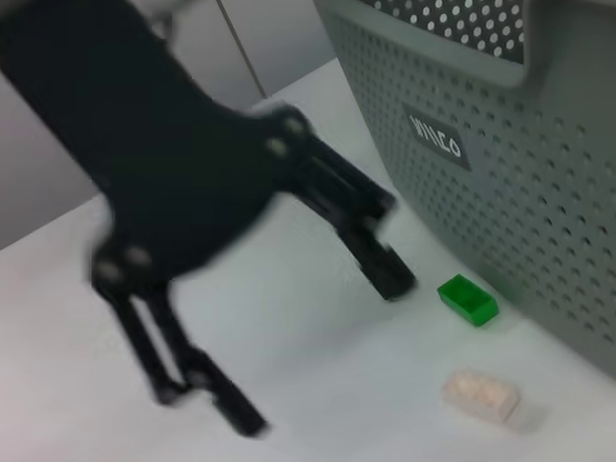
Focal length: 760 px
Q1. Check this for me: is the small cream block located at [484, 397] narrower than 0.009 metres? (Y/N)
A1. N

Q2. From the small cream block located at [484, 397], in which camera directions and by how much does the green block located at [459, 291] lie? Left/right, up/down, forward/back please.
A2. left: 0.004 metres, up: 0.046 metres, forward: 0.048 metres

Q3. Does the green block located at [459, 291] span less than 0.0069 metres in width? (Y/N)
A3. N

